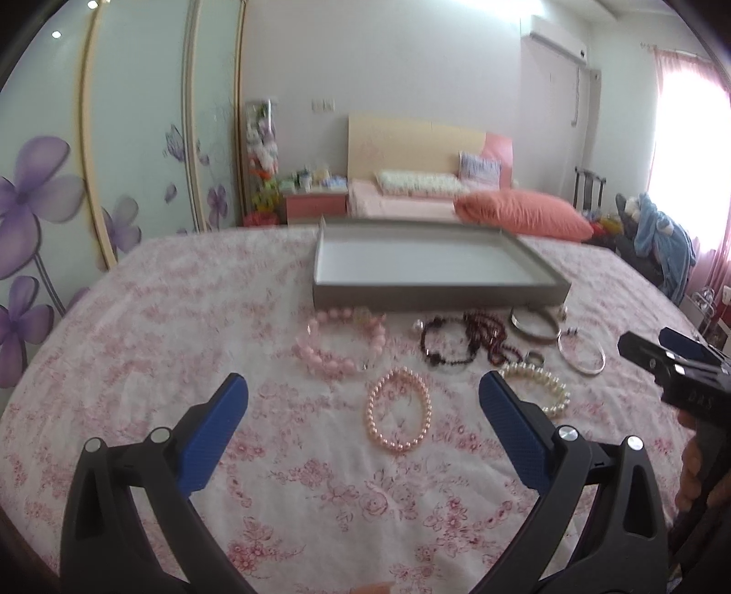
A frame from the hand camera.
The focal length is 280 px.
**Question:** Compared to point (491, 441), how much farther from the lens is point (329, 71) in m? No need to be exact.
**Answer:** approximately 1.5 m

**Question:** Compared to point (404, 368), how much farther from the lens is point (463, 111) in m? No need to be exact.
**Answer:** approximately 1.7 m

**Question:** Compared to point (265, 84), how much farther from the lens is point (568, 175) in m? No need to be exact.
**Answer:** approximately 0.7 m

**Question:** Determine the distance from point (404, 368) to point (463, 111). Report lengths in m. No need to be exact.
**Answer:** approximately 2.5 m

**Question:** Is distance camera to point (492, 256) smaller than 0.9 m? Yes or no?
**Answer:** yes

